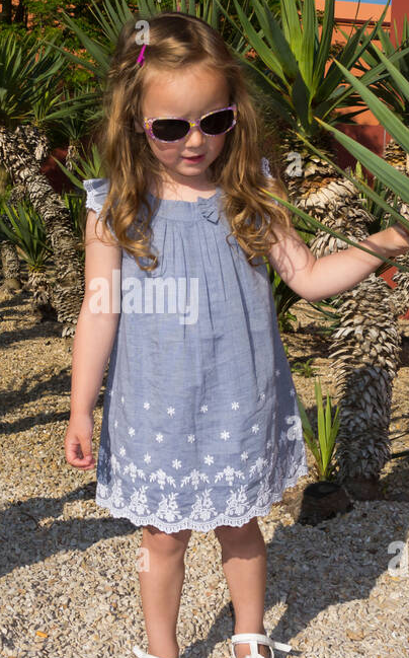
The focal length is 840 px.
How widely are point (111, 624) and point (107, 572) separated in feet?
1.07

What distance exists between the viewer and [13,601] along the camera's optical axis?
96.2 inches

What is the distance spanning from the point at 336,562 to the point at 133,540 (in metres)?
0.70

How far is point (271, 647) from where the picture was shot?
2.18 metres

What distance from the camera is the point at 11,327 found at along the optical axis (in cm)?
684

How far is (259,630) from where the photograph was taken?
211 centimetres

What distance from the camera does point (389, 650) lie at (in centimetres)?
223

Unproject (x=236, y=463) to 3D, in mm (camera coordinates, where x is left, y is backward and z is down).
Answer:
(-70, -1883, 302)

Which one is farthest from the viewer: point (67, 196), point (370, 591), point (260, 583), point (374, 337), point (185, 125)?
point (67, 196)

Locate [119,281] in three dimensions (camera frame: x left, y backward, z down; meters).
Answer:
(0.19, -1.89, -0.11)

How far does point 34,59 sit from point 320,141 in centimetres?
398

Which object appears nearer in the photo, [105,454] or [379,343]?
[105,454]

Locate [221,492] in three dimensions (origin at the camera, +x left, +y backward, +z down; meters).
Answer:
(-0.04, -1.88, 0.37)

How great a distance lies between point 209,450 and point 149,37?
36.5 inches

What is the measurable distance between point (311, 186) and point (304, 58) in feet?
1.51

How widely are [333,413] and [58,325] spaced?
3395 mm

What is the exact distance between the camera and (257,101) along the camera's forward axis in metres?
2.19

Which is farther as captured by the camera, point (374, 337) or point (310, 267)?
point (374, 337)

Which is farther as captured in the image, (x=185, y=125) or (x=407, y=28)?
(x=407, y=28)

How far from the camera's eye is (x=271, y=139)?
7.12ft

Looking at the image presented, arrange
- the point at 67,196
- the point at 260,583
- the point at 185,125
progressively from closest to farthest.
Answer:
1. the point at 185,125
2. the point at 260,583
3. the point at 67,196

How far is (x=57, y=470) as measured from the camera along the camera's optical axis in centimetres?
366

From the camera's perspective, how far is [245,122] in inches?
75.7
